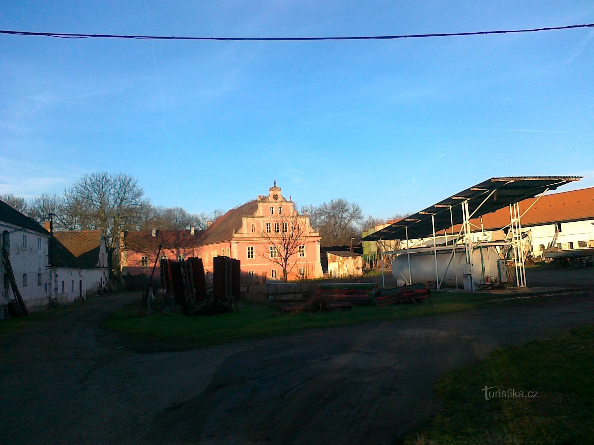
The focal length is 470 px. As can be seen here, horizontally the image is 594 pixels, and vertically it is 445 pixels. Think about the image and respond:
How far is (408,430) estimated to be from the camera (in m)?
5.60

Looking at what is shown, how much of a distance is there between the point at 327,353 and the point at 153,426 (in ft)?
17.2

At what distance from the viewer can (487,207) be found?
28.0m

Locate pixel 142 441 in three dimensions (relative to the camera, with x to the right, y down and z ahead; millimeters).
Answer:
(-1834, 2610, 5559)

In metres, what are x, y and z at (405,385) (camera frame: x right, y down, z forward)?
(1.76, 2.65, 7.58)

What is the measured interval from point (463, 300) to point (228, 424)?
667 inches

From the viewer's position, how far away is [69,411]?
6.87 m

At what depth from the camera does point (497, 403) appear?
6227mm

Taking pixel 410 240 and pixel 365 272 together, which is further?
pixel 365 272

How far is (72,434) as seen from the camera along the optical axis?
19.2ft

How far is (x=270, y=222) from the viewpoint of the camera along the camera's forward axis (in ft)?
181

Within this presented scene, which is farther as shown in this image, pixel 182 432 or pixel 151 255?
pixel 151 255

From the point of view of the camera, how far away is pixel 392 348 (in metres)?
10.8

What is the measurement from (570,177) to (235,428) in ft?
75.4

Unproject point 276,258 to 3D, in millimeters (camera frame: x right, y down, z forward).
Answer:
(-2368, 4182, 54125)

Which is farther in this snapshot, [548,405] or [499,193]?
[499,193]

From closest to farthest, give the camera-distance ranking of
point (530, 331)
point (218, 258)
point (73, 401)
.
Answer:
point (73, 401) → point (530, 331) → point (218, 258)

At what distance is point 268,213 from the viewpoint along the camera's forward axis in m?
55.2

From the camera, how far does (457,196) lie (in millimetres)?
24422

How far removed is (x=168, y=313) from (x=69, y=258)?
21.2 meters

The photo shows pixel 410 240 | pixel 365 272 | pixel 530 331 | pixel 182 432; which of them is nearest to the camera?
pixel 182 432

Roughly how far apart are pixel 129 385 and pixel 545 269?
41445mm

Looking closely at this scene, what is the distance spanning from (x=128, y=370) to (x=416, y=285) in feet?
50.2
